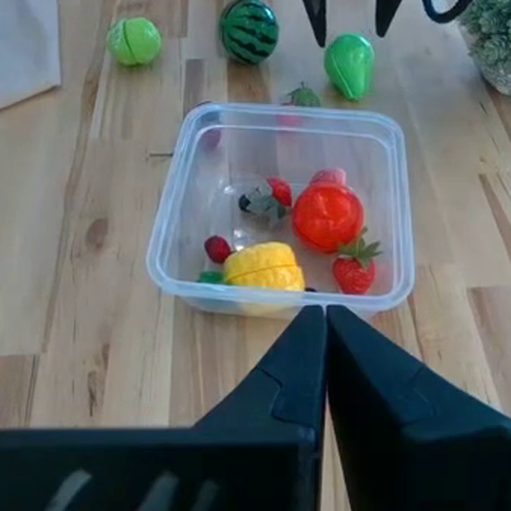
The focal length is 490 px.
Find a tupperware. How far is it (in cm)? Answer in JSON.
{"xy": [185, 209], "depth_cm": 36.4}
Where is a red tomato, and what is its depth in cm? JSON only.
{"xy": [327, 215], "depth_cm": 36.4}
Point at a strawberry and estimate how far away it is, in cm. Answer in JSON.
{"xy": [353, 272], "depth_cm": 35.9}
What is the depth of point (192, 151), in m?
0.375
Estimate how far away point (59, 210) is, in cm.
41.2
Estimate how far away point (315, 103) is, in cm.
48.0
